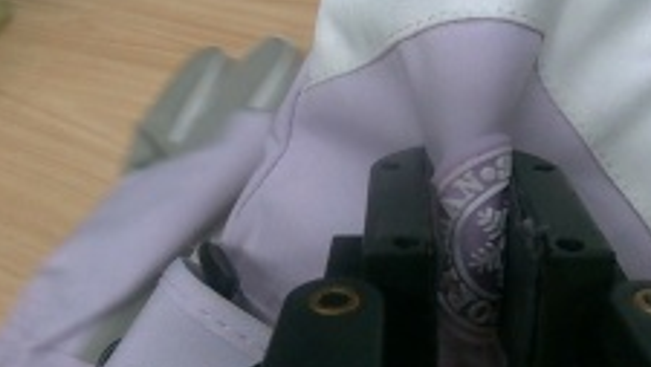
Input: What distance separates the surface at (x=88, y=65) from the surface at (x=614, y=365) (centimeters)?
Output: They're about 38.0 centimeters apart.
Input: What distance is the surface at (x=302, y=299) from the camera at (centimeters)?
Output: About 7.2 centimeters from the camera.
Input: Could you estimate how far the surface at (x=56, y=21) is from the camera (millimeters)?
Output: Somewhere near 418 millimeters.
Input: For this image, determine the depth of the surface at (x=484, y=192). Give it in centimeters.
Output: 9.2 centimeters, roughly.
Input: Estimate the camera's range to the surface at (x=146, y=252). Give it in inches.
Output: 10.6 inches.
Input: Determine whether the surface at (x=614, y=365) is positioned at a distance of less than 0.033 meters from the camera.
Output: nope
